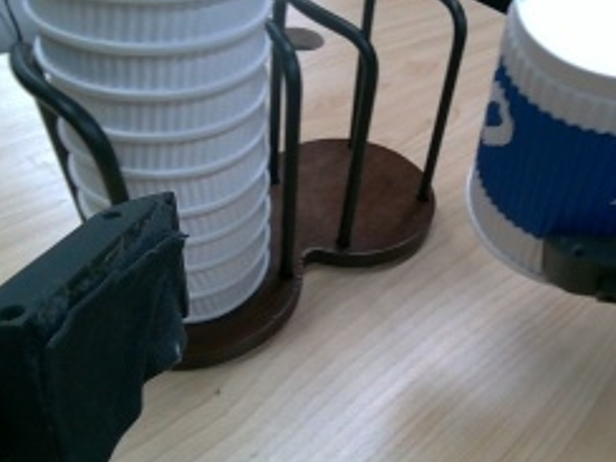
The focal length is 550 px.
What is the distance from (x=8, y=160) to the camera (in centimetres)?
35.3

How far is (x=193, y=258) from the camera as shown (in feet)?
0.754

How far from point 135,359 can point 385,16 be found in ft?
1.779

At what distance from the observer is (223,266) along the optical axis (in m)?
0.242

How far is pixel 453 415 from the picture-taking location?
0.785 feet

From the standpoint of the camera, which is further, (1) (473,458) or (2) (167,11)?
(1) (473,458)

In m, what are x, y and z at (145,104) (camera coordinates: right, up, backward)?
(-0.051, 0.040, -0.180)

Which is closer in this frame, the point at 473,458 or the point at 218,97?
the point at 218,97

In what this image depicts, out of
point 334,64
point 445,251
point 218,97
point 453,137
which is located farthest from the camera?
point 334,64

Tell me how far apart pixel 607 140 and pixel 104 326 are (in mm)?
121

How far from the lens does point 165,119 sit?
7.26 inches

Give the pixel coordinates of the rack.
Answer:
(357, 94)

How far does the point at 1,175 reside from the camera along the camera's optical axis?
34.3cm

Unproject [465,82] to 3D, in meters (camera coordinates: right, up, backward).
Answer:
(0.139, 0.132, -0.464)

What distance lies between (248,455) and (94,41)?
161 millimetres

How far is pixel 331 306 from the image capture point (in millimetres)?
280

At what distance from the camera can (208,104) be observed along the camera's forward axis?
186mm

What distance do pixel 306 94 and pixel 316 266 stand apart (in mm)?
180
